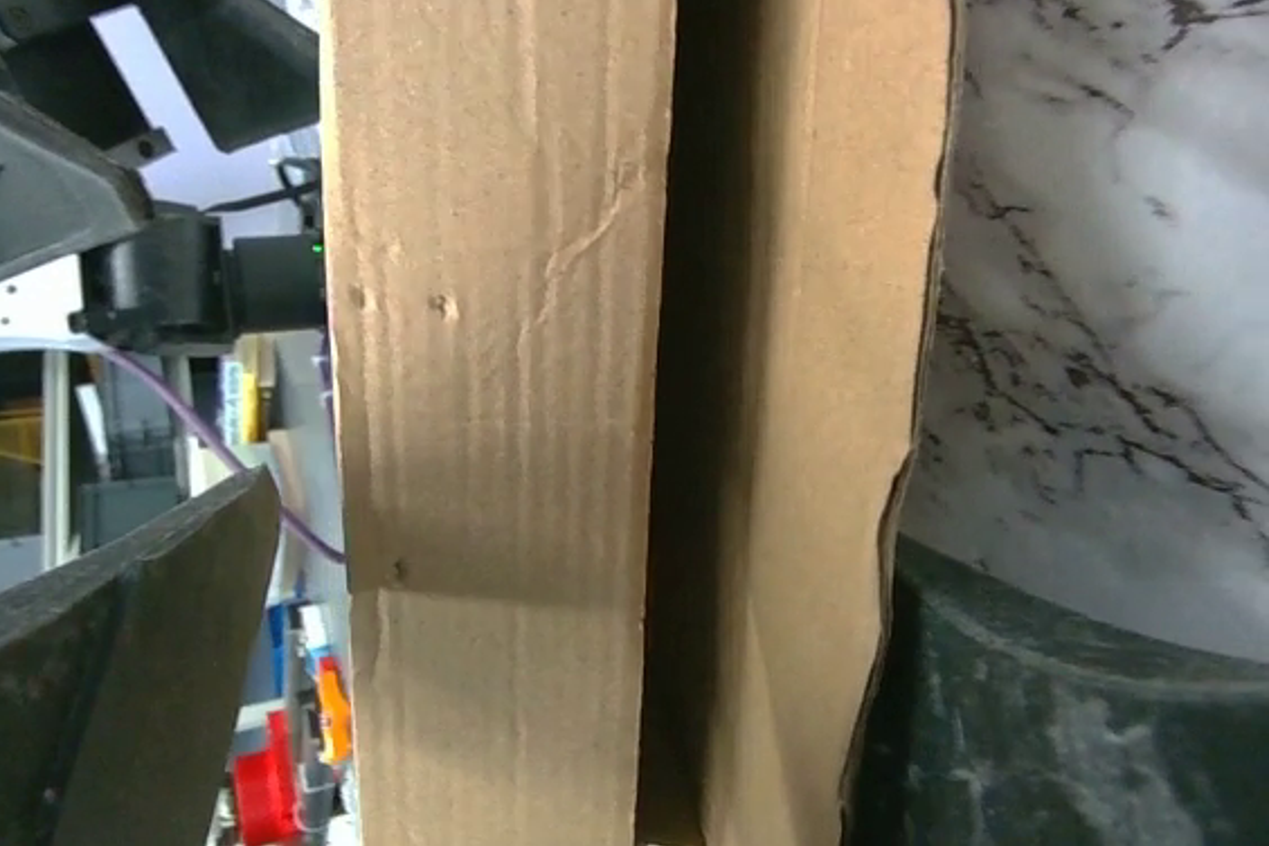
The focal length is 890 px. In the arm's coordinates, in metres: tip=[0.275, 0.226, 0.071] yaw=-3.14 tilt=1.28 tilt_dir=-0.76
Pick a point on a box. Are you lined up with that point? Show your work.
Box: at (565, 682)
Where the gripper would land if it went straight down: (793, 447)
Error right in the image: about 0.048 m, ignoring height (the point only appears left of the landing spot because of the viewpoint)
Error up in the image: about -0.010 m
Image right, in the arm's axes = (cos(yaw), sin(yaw)) = (cos(-3.14), sin(-3.14)) = (-1.000, -0.002)
Image up, in the arm's axes = (-sin(yaw), cos(yaw)) = (0.002, -1.000)
Move = error right * image right + error up * image up = 0.048 * (-1.000, -0.002) + (-0.010) * (0.002, -1.000) = (-0.048, 0.010) m
Goal = tip + move = (0.275, 0.226) + (-0.048, 0.010) = (0.227, 0.236) m
Length of the move = sqrt((-0.048)^2 + 0.010^2) = 0.049 m
Lined up (within 0.02 m)? 0.049 >= 0.02, so no
